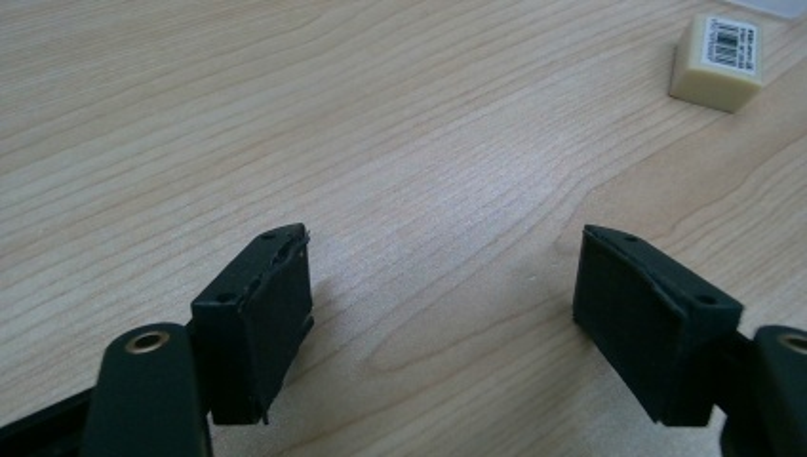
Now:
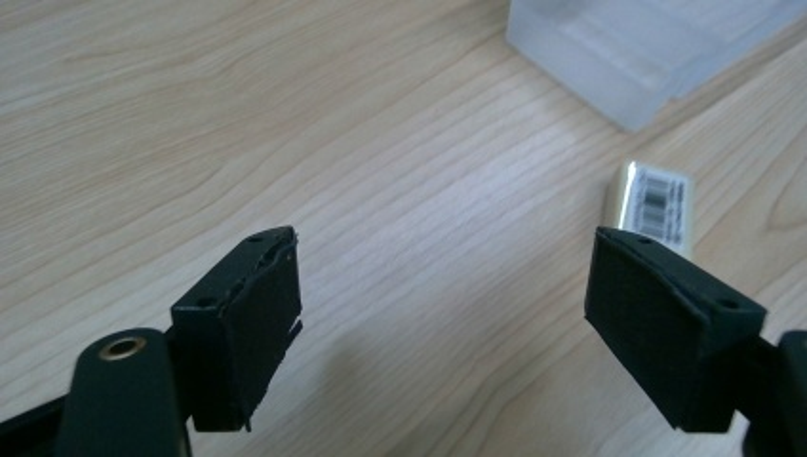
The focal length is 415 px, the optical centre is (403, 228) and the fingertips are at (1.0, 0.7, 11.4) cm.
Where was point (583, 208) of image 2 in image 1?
[655, 61]
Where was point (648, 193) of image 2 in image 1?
[720, 34]
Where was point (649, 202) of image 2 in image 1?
[722, 41]
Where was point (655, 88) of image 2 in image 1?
out of view
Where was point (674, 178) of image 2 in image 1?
[744, 26]
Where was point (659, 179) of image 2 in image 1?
[729, 27]
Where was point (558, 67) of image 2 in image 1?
out of view
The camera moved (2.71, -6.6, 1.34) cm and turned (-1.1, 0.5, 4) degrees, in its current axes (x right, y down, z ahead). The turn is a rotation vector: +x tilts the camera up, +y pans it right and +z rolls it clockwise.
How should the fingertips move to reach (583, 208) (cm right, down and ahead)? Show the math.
In image 1: (655, 61)
Lens distortion: small
Corrected for the turn = (655, 61) rotated by (1.1, -0.5, -4) degrees = (640, 35)
Parallax in y = 35 − 208 = -173 px
Pixels from centre = 35 − 228 = -193 px
Depth = (focal length × move down − pixels from centre × move ahead) ÷ parallax = (415 × (-6.6) − (-193) × 1.34) ÷ (-173) = (-2739 − (-258.62)) ÷ (-173) = -2480.38 ÷ (-173) = 14.3 cm
Right of the camera = (x − centre x) × depth ÷ focal length = (583 − 403) × 14.3 ÷ 415 = 6.2 cm
Down from the camera = (y − centre y) × depth ÷ focal length = (208 − 228) × 14.3 ÷ 415 = -0.7 cm
Offset = (right, down, depth) − fingertips = (6.2, -0.7, 14.3) − (1.0, 0.7, 11.4) = (5.2, -1.4, 2.9) cm
If I closed now, would that point be between the fingertips? no
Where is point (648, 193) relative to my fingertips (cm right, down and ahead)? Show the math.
In image 1: (720, 34)
Lens distortion: small
Corrected for the turn = (720, 34) rotated by (1.1, -0.5, -4) degrees = (703, 4)
Parallax in y = 4 − 193 = -189 px
Pixels from centre = 4 − 228 = -224 px
Depth = (focal length × move down − pixels from centre × move ahead) ÷ parallax = (415 × (-6.6) − (-224) × 1.34) ÷ (-189) = (-2739 − (-300.16)) ÷ (-189) = -2438.84 ÷ (-189) = 12.9 cm
Right of the camera = (x − centre x) × depth ÷ focal length = (648 − 403) × 12.9 ÷ 415 = 7.6 cm
Down from the camera = (y − centre y) × depth ÷ focal length = (193 − 228) × 12.9 ÷ 415 = -1.1 cm
Offset = (right, down, depth) − fingertips = (7.6, -1.1, 12.9) − (1.0, 0.7, 11.4) = (6.6, -1.8, 1.5) cm
If I closed now, would that point be between the fingertips? no
